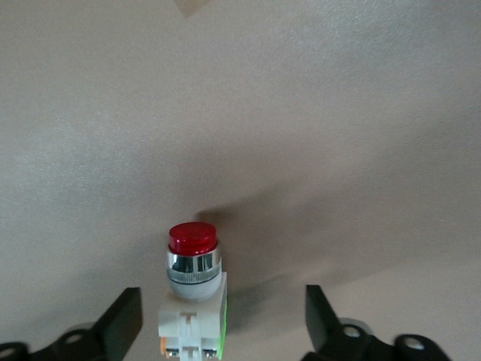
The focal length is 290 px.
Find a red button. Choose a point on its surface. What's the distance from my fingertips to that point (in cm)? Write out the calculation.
Where the fingertips would meet: pixel (224, 294), depth ≈ 16.4 cm
Red button: pixel (192, 238), depth ≈ 13.8 cm
Forward = object depth − fingertip depth = 13.8 − 16.4 = -2.6 cm
Right of the fingertips ≈ -1.3 cm
Down from the fingertips ≈ -3.6 cm
Straight-line distance = √(forward² + right² + down²) = √((-2.6)² + (-1.3)² + (-3.6)²) = 4.6 cm
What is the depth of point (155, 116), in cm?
14.5
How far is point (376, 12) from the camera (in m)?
0.129
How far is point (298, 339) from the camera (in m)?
0.180
